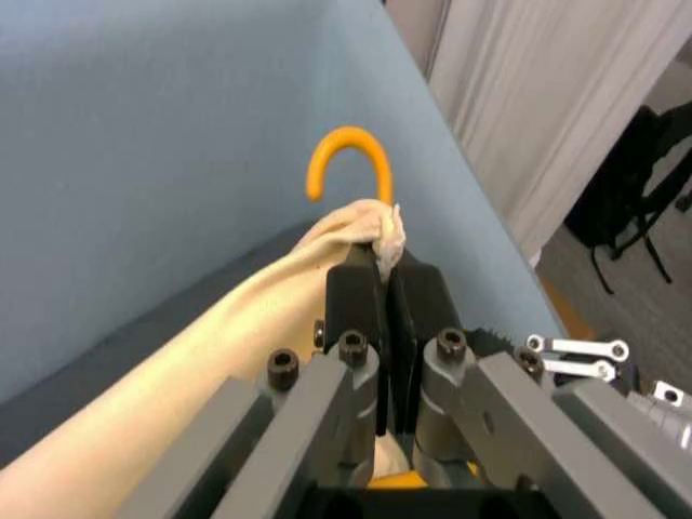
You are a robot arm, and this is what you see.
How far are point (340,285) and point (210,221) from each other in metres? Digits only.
0.560
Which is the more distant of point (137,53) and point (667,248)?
point (667,248)
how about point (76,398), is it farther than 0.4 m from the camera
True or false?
True.
